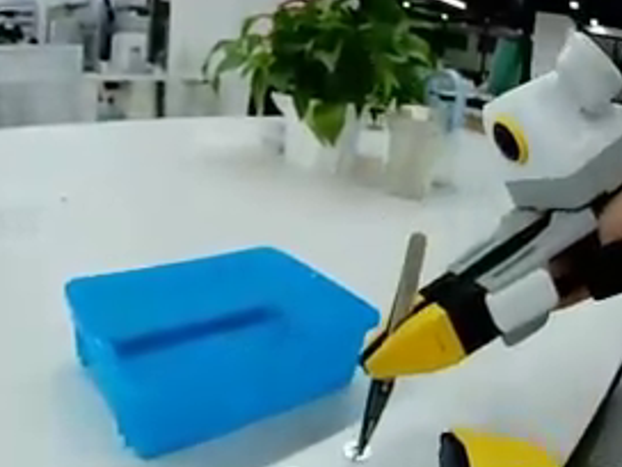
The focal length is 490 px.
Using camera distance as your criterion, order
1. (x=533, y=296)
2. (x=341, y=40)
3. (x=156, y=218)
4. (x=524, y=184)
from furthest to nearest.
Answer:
(x=341, y=40)
(x=156, y=218)
(x=524, y=184)
(x=533, y=296)

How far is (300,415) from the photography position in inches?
11.04

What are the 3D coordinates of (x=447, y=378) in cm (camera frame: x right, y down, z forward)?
(10.3, 10.5, 33.5)

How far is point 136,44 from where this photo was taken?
10.530 feet

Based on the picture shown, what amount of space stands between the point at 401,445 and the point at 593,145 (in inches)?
7.54

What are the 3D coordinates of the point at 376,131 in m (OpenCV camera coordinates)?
(0.195, -0.286, 1.368)

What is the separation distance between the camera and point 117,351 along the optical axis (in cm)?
29.4

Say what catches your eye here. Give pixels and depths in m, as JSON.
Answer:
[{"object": "tweezers", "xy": [410, 273], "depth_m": 0.239}, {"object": "blue container", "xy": [222, 342], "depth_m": 0.332}]

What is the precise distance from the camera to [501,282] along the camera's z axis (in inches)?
8.31

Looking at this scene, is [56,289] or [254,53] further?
[254,53]

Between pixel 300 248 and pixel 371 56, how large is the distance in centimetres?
36.9

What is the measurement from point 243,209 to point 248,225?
5.7 centimetres

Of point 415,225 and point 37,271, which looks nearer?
point 37,271

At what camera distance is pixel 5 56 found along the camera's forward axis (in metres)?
1.358

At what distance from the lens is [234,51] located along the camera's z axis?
796 mm

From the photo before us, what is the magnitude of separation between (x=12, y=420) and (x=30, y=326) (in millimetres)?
103

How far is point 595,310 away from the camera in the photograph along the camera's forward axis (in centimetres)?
46.7

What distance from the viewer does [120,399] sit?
21.1 centimetres
